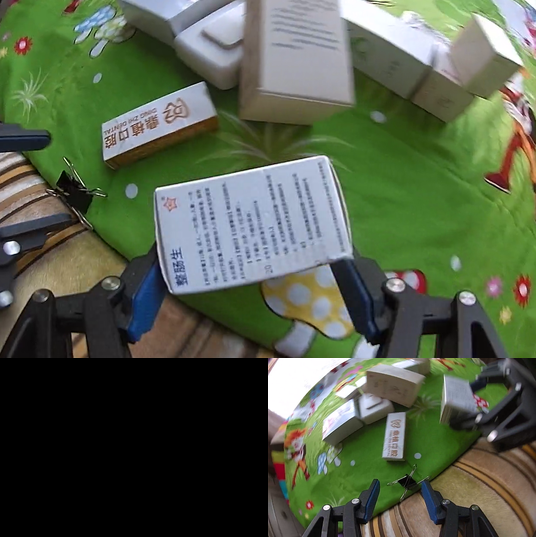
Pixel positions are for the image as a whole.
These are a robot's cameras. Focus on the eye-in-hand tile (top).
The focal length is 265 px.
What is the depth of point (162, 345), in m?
0.109
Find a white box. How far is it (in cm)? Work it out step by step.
Location: (254, 226)
Opposite edges: (240, 171), (262, 281)
Size in the image = sqrt((262 - 240)**2 + (281 - 171)**2) = 112 px
Actual size ~ 3.9 cm
Depth = focal length * actual size / size in the image = 265 * 3.9 / 112 = 9.2 cm
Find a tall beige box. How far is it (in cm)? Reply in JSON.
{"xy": [294, 36], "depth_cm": 12.0}
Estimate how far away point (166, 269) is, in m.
0.082
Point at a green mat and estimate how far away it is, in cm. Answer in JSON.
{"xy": [401, 173], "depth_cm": 15.9}
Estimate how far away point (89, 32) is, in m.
0.220
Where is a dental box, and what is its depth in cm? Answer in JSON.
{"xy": [160, 126], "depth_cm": 15.7}
